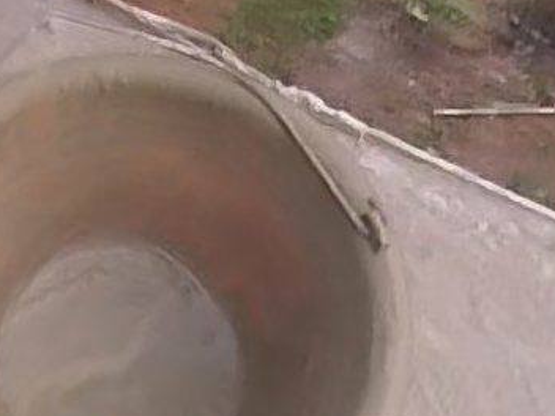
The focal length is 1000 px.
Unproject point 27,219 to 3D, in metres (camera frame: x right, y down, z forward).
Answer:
(-0.140, 0.007, 0.552)

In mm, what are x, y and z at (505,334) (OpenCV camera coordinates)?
(144, 81, 675)

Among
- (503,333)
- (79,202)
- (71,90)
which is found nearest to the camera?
(71,90)

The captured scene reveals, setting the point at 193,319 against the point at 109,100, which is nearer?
the point at 109,100

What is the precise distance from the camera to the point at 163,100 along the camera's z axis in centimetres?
51.7

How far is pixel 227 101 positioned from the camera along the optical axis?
0.507 m

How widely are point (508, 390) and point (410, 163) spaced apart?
0.596 feet

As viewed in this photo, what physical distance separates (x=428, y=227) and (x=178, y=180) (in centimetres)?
22.0

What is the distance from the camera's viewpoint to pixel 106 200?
0.594 m

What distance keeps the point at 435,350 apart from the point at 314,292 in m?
0.135

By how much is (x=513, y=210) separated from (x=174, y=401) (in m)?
0.289

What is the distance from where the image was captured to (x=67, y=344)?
606mm

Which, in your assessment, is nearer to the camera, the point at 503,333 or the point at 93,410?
the point at 93,410

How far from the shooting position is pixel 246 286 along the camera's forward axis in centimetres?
60.9

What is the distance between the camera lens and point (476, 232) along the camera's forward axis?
2.351 feet

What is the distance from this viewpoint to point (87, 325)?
24.04 inches

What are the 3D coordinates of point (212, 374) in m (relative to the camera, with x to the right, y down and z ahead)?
(-0.039, 0.098, 0.594)

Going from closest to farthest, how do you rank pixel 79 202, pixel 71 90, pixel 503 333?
pixel 71 90, pixel 79 202, pixel 503 333

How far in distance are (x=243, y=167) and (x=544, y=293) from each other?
259 millimetres

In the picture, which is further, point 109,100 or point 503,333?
point 503,333

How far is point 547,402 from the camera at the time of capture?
647 mm

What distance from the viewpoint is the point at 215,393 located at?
22.96 inches
